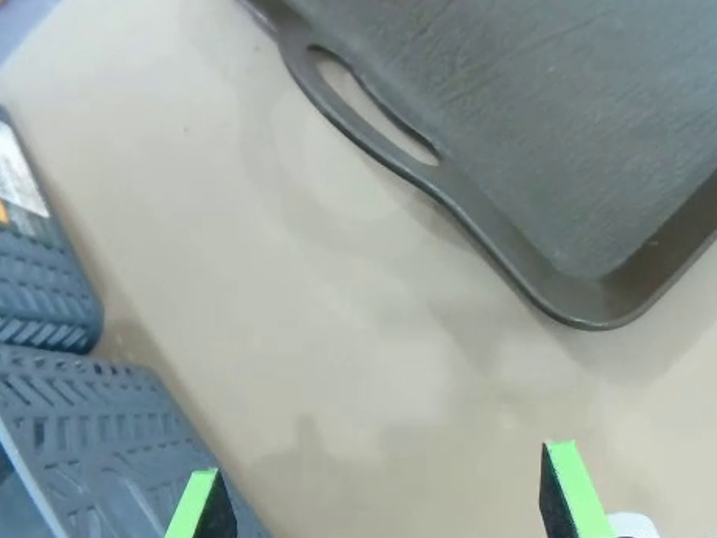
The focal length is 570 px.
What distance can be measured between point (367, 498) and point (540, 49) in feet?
0.732

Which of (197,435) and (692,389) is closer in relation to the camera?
(692,389)

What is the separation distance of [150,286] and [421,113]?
0.159 meters

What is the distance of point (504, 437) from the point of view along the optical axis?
0.230 metres

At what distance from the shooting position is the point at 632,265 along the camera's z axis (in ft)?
0.720

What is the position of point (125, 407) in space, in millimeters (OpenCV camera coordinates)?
(-96, 56, 215)

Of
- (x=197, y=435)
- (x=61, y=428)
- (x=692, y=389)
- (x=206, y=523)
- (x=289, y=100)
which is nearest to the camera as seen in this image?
(x=206, y=523)

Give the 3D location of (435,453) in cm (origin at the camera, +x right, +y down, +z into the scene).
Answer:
(3.4, 7.9, 23.5)

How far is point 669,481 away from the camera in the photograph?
0.211m

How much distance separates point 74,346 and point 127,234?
66 millimetres

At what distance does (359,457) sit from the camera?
0.241m

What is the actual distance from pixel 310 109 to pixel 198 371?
13.9 cm

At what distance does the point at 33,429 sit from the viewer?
5.87 inches

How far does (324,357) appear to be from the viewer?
0.252 meters

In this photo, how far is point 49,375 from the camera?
181 mm

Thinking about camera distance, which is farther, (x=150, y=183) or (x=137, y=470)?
(x=150, y=183)

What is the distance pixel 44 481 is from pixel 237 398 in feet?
0.410

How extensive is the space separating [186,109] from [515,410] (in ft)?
0.732

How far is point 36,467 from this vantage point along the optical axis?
0.138 metres

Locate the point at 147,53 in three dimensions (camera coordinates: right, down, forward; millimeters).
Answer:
(-122, -128, 301)

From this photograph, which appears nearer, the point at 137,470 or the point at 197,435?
the point at 137,470

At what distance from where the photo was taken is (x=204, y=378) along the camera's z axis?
0.861 feet

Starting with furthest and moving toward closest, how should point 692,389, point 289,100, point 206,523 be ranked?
point 289,100, point 692,389, point 206,523
